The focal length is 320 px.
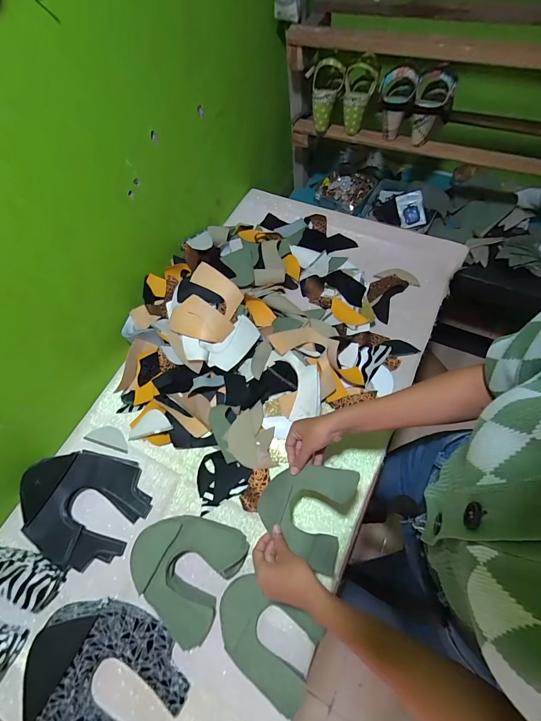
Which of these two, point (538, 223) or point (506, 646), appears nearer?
point (506, 646)

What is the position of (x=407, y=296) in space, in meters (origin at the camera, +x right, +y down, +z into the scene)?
(0.320, -0.150, 0.751)

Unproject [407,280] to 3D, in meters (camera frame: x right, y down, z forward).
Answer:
(0.322, -0.189, 0.758)

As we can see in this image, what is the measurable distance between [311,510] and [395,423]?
24.2 centimetres

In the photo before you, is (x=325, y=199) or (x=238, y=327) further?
(x=325, y=199)

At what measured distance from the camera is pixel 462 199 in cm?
94.9

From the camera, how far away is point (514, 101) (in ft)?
2.605

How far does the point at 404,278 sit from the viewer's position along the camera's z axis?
76.2cm

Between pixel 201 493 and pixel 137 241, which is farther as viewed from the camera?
pixel 137 241

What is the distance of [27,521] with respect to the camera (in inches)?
22.45

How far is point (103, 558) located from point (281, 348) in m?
0.511

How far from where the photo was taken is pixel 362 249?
0.813 m

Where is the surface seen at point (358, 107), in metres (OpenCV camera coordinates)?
(0.205, -0.589, 0.749)

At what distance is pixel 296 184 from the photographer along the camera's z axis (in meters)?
1.094

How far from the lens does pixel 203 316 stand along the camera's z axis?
26.09 inches

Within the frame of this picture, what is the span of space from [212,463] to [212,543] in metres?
0.141

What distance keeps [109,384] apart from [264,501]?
0.443 meters

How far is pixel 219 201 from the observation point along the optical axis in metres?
0.866

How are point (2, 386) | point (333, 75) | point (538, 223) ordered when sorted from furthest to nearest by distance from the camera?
1. point (538, 223)
2. point (333, 75)
3. point (2, 386)

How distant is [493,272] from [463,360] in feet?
2.117

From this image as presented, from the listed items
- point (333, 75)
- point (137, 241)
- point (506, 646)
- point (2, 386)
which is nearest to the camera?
point (506, 646)

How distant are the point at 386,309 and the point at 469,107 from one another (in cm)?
56.6

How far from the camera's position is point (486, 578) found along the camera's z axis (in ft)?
0.756
